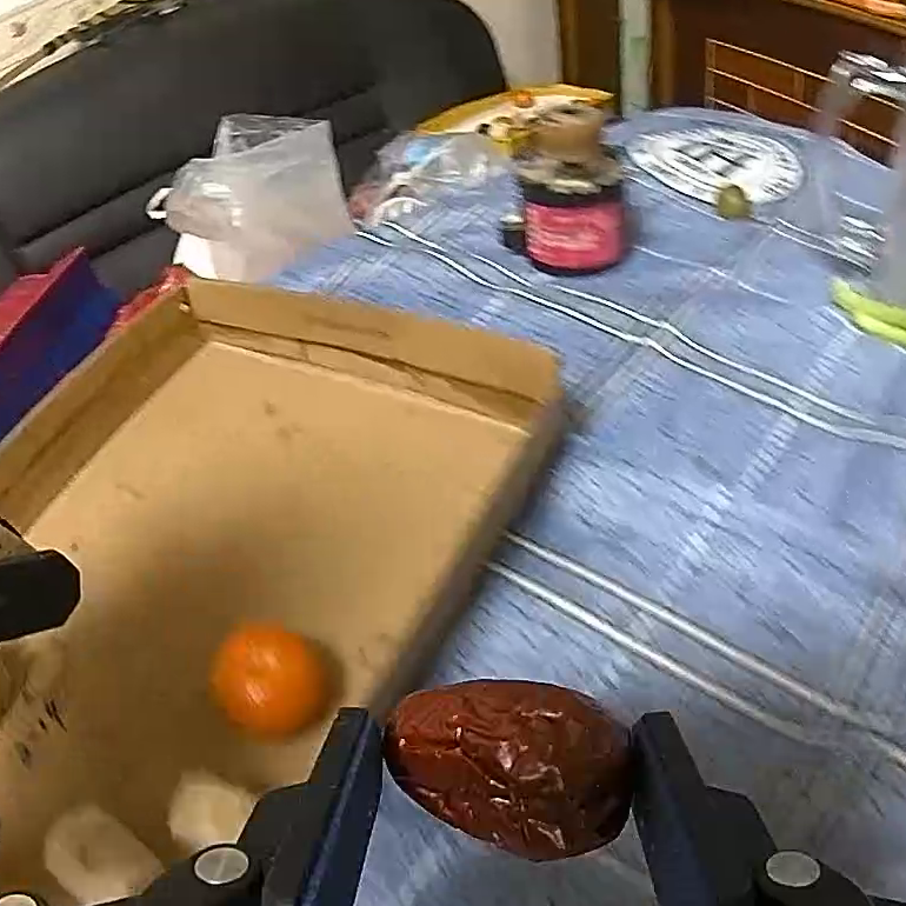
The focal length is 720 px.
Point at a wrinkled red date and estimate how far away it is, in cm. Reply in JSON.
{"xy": [511, 778], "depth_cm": 10.3}
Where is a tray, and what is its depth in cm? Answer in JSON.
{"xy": [381, 340], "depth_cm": 28.5}
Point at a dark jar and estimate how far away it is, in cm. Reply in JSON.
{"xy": [574, 219], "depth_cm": 34.0}
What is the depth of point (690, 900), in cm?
7.8
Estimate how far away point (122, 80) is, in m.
0.790
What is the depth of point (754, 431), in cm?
28.3
